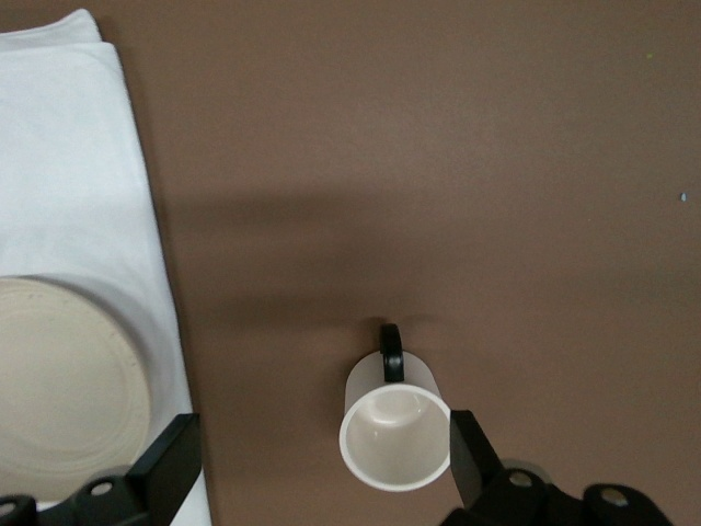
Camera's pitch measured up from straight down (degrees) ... 12°
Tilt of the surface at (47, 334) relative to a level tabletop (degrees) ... 1°
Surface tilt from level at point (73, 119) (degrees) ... 0°
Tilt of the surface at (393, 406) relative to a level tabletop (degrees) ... 6°
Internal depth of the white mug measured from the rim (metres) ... 0.075 m
